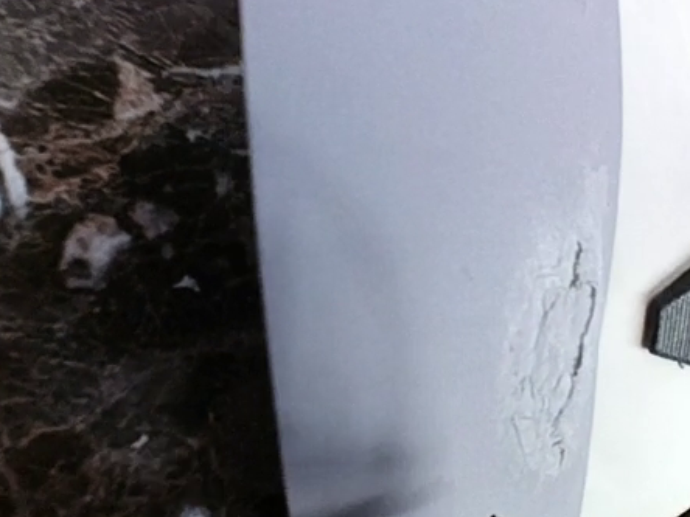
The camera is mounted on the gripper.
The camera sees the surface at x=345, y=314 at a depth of 98 millimeters.
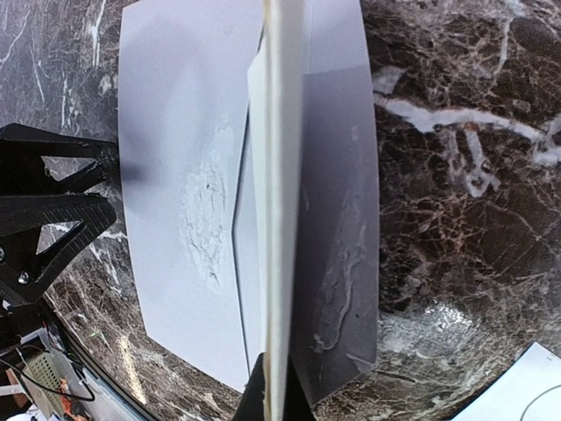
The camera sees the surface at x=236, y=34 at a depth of 101 millimeters.
